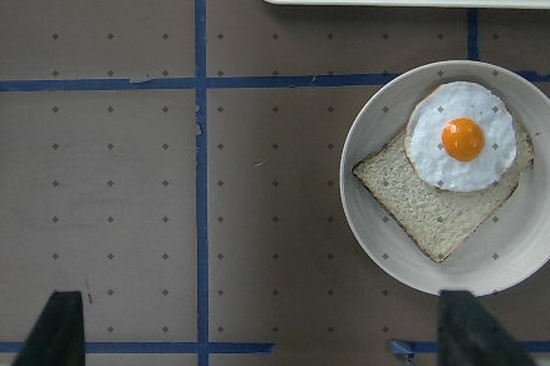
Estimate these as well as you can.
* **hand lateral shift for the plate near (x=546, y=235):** right: 0.269 metres
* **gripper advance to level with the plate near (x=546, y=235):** 0.324 metres
